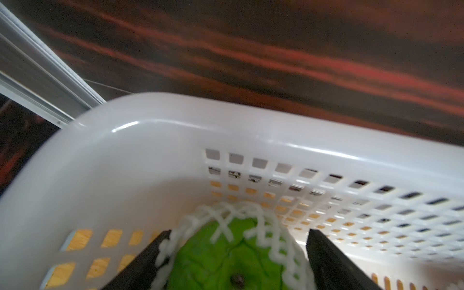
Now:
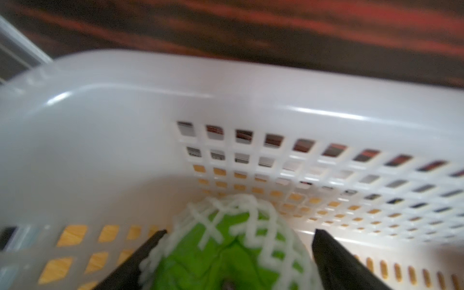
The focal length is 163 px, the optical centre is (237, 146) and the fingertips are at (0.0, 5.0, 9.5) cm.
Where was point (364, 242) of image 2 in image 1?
[357, 256]
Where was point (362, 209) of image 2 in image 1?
[355, 226]
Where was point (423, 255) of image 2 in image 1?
[410, 270]
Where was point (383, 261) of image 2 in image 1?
[374, 274]
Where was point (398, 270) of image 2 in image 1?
[387, 283]
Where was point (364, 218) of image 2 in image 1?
[357, 233]
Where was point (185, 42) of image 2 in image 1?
[205, 74]
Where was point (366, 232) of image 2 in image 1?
[359, 246]
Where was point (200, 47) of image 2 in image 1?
[217, 79]
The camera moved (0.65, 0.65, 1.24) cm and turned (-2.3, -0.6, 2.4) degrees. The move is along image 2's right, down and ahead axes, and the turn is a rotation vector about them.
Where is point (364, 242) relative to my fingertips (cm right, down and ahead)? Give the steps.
In image 1: (357, 256)
Lens distortion: small
Without the rotation = (357, 256) rotated by (2.3, 0.6, -2.4) degrees = (361, 243)
Shift in x = 361 - 364 = -3 px, too small to triangulate
Estimated depth: about 11.9 cm
Right of the camera: about 9.3 cm
Down from the camera: about 6.6 cm
From the fingertips = (right, down, depth) - fingertips = (9.3, 6.6, 11.9) - (0.0, 5.0, 9.5) = (9.3, 1.6, 2.4) cm
Between the fingers? no
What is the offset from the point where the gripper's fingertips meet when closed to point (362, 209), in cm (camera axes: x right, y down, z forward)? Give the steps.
In image 1: (355, 226)
Lens distortion: small
Without the rotation = (355, 226) rotated by (2.3, 0.6, -2.4) degrees = (359, 214)
Shift in y = 214 - 209 = 5 px, too small to triangulate
Estimated depth: about 8.8 cm
Right of the camera: about 6.8 cm
Down from the camera: about 3.2 cm
From the fingertips = (right, down, depth) - fingertips = (6.8, 3.2, 8.8) - (0.0, 5.0, 9.5) = (6.8, -1.8, -0.7) cm
Between the fingers? no
